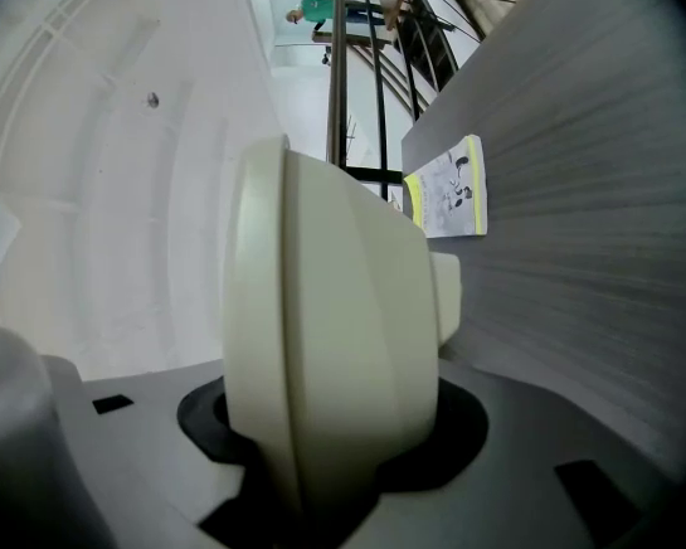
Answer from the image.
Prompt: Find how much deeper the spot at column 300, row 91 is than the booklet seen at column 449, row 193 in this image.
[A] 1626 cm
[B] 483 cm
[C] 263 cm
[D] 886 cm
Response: [C]

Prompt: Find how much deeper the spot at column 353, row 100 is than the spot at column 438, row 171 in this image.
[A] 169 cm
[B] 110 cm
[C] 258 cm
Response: [A]

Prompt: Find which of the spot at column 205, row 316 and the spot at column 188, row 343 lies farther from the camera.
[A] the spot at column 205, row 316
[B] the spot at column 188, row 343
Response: [A]

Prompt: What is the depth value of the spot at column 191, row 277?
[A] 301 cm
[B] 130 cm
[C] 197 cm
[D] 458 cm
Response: [A]

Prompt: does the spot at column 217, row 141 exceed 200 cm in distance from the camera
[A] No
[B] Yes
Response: [B]

